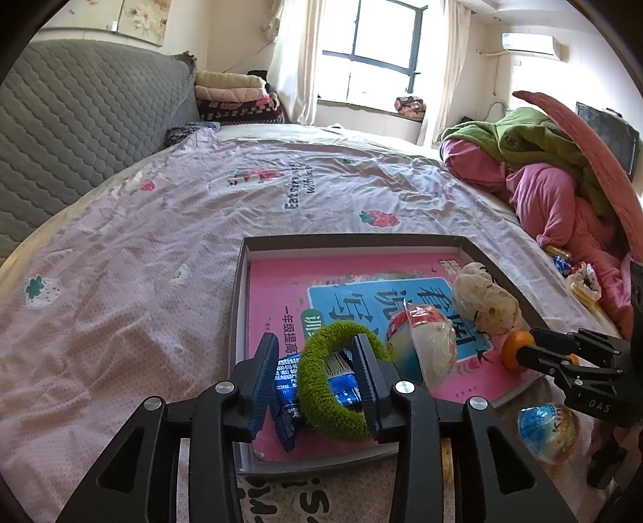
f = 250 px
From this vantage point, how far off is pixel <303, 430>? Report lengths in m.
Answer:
Measured from the camera, pixel <303, 430> is 0.136 m away.
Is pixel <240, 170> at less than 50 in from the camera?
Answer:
Yes.
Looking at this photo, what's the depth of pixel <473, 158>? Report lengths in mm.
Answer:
The estimated depth of pixel <473, 158> from the camera is 721 mm.
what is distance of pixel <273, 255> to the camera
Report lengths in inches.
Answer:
The z-distance from the camera to pixel <273, 255> is 10.9 in.
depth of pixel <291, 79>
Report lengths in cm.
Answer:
From the lens, pixel <291, 79> is about 184.6 cm away.
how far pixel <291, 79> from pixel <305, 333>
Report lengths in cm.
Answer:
As the crow flies, pixel <291, 79> to pixel <305, 333> is 256.1 cm.
